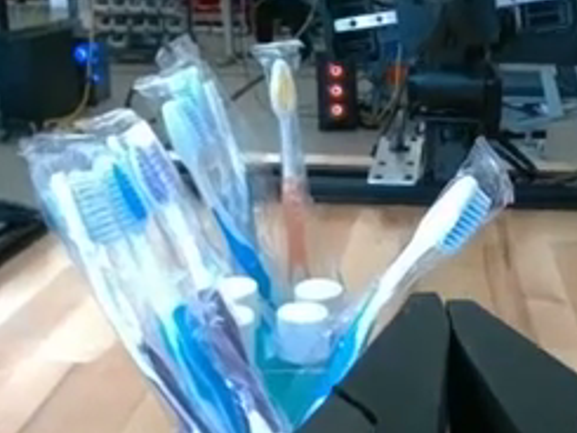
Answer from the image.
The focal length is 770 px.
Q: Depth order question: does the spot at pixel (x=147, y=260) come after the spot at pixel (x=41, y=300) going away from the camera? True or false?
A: False.
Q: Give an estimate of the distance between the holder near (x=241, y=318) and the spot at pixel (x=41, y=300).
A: 32.0 centimeters.
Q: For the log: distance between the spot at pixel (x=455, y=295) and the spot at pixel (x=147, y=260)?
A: 33.1 centimeters.
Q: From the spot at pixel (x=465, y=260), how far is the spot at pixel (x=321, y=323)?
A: 32.1 centimeters.
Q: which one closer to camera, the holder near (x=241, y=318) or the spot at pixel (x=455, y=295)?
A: The holder near (x=241, y=318).
